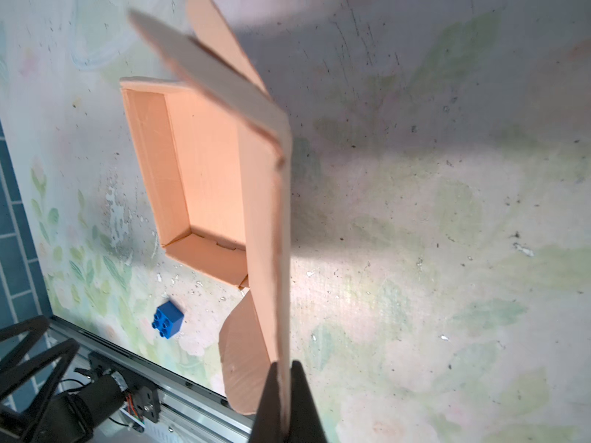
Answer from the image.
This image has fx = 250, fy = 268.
Which of the surface at 473,134 and the surface at 36,60 is at the front, depth-wise? -> the surface at 473,134
Give me the range from the camera to the surface at 456,160. -> 6.8 in
Could you check which is nearer to the camera, the surface at 160,123 or the surface at 261,386? -> the surface at 261,386
How far away from the viewer does the surface at 487,131 sit? -> 6.5 in
What's the distance to the surface at 183,236 from the camera position? -> 10.9 in
Estimate the distance that separates the surface at 473,134 and the surface at 487,131. -> 0.3 in
